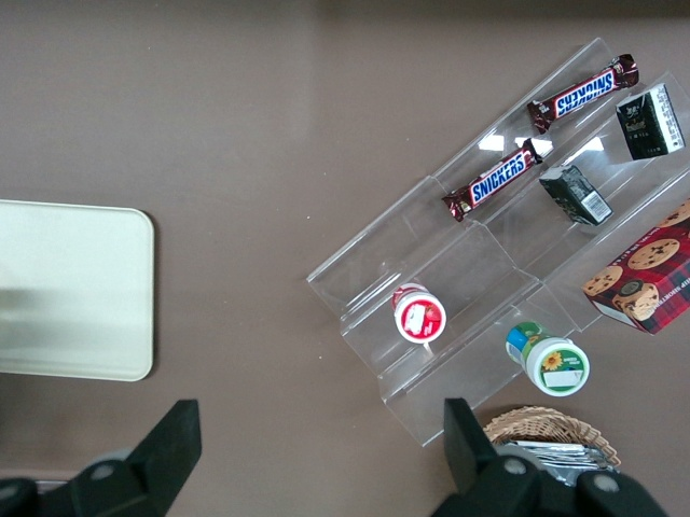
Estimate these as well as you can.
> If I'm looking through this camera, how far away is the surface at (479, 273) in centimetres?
60.5
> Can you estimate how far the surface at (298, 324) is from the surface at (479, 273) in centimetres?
27.0
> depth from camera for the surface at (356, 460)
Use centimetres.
64.9
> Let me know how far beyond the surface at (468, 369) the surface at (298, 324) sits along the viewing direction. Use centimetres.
9.5
